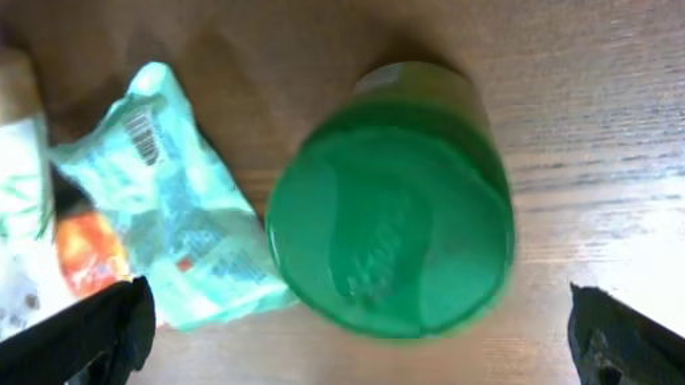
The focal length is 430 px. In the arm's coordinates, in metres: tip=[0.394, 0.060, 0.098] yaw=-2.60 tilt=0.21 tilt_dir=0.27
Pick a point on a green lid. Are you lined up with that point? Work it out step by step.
Green lid: at (389, 239)
Spot straight below the gripper: (363, 268)
Offset right in the picture ≈ 0.007 m
Offset up in the picture ≈ 0.009 m
Picture right, in the arm's axes = (cos(yaw), sin(yaw)) = (cos(-2.60), sin(-2.60)) = (-0.857, -0.516)
Picture up, in the arm's axes = (-sin(yaw), cos(yaw)) = (0.516, -0.857)
Move = offset right × picture right + offset up × picture up = 0.007 × (-0.857, -0.516) + 0.009 × (0.516, -0.857) = (-0.001, -0.011) m
Goal = tip + move = (0.394, 0.060) + (-0.001, -0.011) = (0.393, 0.049) m
Length of the move = √((-0.001)² + (-0.011)²) = 0.011 m
Lined up (within 0.02 m)? 0.011 < 0.02, so yes
